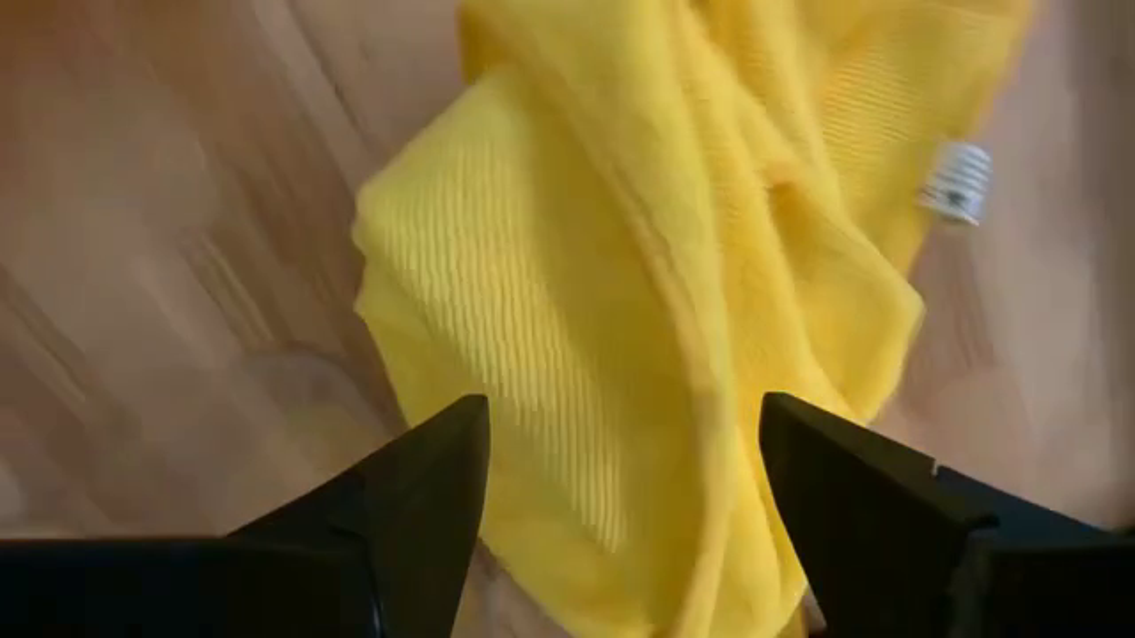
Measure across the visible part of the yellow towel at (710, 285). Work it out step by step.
Actual size ≈ 15.9 cm
Edges: (384, 172), (903, 353)
Apparent size = √((903 - 384)² + (353 - 172)²) = 550 px
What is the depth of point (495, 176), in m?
0.143
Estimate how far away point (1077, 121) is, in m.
0.177
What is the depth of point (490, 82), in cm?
14.1
